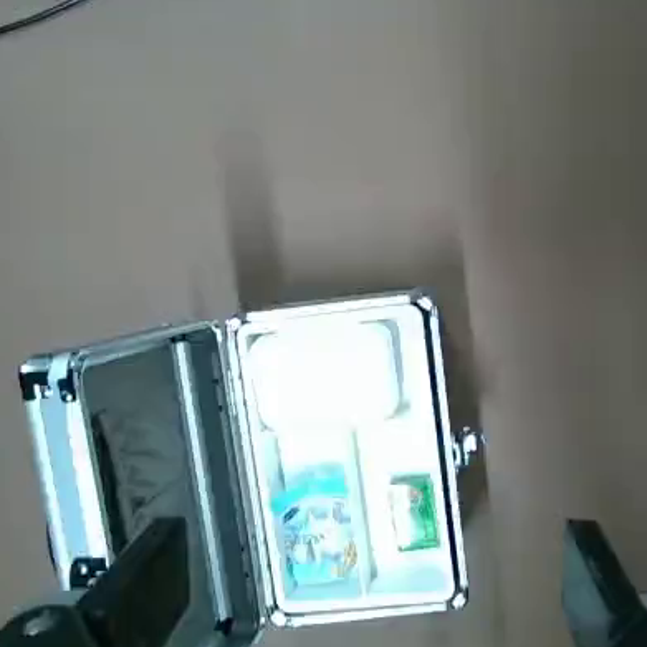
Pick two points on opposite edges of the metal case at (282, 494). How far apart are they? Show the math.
True size ≈ 27.6 cm
Edges: (49, 539), (456, 462)
Size in the image = √((456 − 49)² + (539 − 462)²) = 414 px
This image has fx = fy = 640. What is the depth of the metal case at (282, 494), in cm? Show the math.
Depth = focal length × true size / size in the image = 640 × 27.6 / 414 = 42.7 cm
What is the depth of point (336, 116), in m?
0.588
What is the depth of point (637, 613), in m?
0.102
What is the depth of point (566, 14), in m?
0.577
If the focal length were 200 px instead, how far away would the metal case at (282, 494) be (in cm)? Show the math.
Depth = focal length × true size / size in the image = 200 × 27.6 / 414 = 13.3 cm
